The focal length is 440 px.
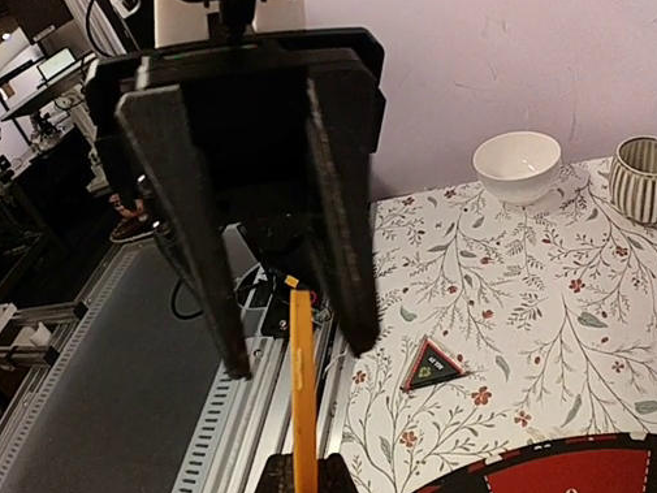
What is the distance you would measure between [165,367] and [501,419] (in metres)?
0.425

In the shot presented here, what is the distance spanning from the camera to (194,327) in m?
0.604

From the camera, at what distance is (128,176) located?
15.0 centimetres

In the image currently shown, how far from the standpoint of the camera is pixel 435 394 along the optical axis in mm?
398

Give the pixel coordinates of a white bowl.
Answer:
(517, 165)

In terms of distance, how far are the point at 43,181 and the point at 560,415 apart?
3813mm

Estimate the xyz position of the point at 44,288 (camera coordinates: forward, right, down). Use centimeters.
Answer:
(265.1, -197.5, 29.6)

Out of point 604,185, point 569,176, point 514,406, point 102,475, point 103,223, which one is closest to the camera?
point 514,406

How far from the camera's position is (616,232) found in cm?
45.3

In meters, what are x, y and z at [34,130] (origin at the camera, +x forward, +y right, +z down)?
(3.215, -2.575, -1.026)

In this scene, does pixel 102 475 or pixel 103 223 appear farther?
pixel 103 223

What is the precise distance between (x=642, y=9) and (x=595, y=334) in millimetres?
465

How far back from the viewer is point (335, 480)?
0.258 ft

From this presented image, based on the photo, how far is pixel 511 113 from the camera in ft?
2.012

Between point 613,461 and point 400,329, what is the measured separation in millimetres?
263

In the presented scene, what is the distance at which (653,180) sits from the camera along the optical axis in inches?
15.37

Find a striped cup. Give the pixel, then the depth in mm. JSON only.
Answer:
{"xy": [647, 178], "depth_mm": 395}

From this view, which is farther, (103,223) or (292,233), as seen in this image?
(103,223)

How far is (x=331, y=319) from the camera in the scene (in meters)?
0.516
